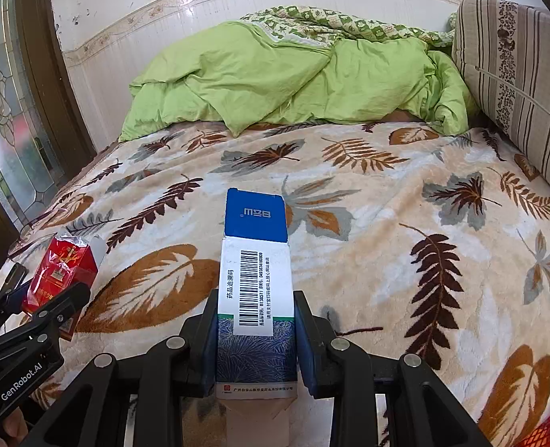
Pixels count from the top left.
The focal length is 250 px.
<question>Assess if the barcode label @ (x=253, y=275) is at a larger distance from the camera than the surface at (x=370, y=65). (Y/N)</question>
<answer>N.</answer>
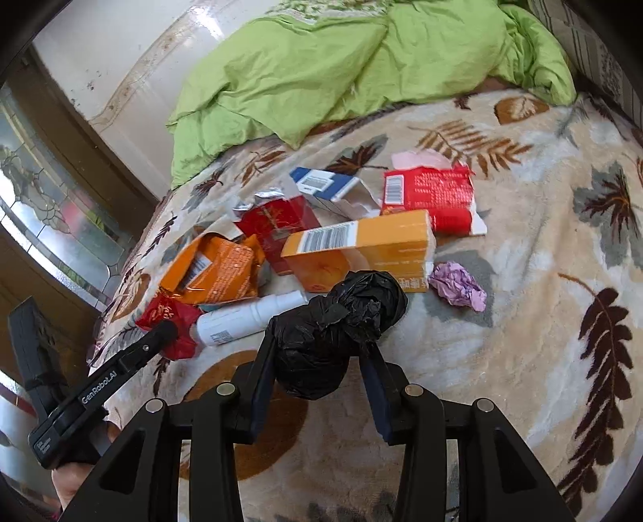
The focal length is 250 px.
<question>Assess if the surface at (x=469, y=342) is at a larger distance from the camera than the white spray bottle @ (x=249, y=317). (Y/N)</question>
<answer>N.</answer>
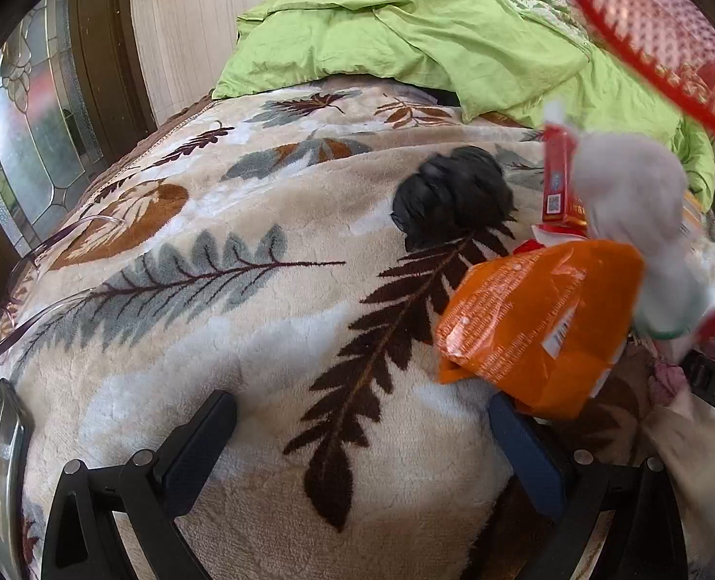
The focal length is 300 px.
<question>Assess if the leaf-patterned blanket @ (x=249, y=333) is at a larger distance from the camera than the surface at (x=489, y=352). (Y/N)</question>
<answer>Y.</answer>
